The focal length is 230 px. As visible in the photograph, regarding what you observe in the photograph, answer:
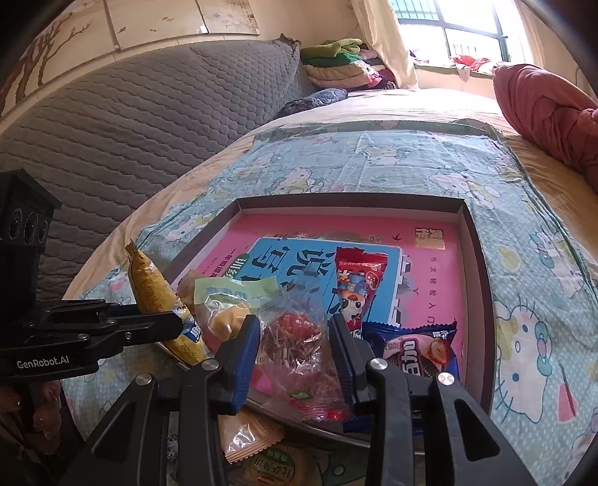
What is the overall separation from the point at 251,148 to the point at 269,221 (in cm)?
40.7

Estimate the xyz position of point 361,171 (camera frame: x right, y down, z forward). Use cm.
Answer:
(10.5, -14.6, 34.3)

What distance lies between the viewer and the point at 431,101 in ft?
2.32

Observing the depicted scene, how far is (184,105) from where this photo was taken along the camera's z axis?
2.054 ft

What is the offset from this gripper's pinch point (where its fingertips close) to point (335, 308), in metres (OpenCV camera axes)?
(0.029, 0.000, 0.046)

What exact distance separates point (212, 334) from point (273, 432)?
84 mm

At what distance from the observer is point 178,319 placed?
0.13 metres

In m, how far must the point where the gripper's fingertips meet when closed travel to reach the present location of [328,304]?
0.06

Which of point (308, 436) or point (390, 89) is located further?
point (390, 89)

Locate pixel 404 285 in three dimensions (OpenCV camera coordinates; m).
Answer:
(0.089, 0.020, 0.173)

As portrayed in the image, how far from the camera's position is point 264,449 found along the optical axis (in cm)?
9.5

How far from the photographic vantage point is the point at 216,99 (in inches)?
28.97

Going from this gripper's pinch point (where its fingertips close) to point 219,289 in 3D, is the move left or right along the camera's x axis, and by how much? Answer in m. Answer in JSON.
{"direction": "left", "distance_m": 0.064}

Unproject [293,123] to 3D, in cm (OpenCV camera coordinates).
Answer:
(-1.0, -44.1, 64.0)

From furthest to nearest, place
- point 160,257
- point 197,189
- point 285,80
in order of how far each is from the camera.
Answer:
1. point 285,80
2. point 197,189
3. point 160,257

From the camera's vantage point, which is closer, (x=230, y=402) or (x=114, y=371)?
(x=230, y=402)

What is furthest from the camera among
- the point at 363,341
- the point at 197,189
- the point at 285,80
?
the point at 285,80

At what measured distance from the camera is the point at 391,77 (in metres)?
1.44

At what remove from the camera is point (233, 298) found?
0.573 feet

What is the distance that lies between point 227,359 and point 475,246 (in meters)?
0.19

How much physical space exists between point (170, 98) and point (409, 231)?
867mm

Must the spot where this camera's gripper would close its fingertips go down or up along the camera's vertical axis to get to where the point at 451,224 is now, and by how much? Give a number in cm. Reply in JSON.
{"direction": "up", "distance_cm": 7.7}

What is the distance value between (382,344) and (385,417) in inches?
2.71

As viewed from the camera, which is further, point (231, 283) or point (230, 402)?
point (231, 283)

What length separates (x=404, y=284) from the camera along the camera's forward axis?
6.83 inches

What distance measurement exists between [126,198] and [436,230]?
0.73m

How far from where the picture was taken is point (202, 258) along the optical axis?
27.6 cm
